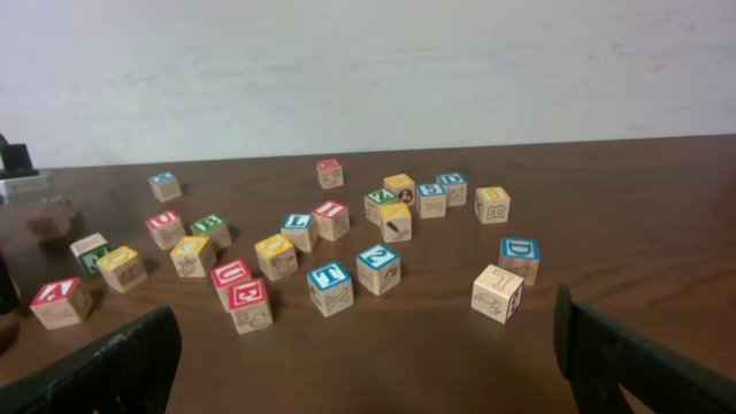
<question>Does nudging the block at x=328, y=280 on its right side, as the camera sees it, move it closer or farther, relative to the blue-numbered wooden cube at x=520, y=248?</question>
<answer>farther</answer>
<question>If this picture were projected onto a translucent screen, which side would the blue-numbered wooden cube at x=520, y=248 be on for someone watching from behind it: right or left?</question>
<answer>left</answer>
